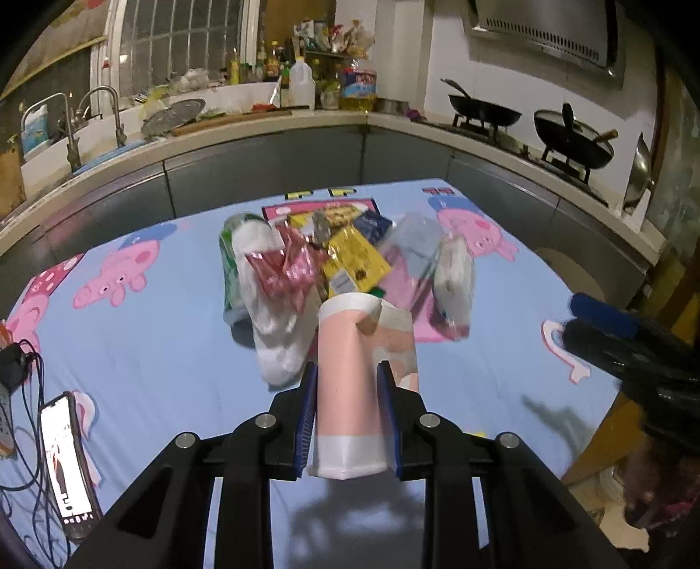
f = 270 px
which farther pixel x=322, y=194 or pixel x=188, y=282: pixel x=322, y=194
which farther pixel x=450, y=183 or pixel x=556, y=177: pixel x=450, y=183
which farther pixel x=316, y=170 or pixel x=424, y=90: pixel x=424, y=90
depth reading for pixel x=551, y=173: 551mm
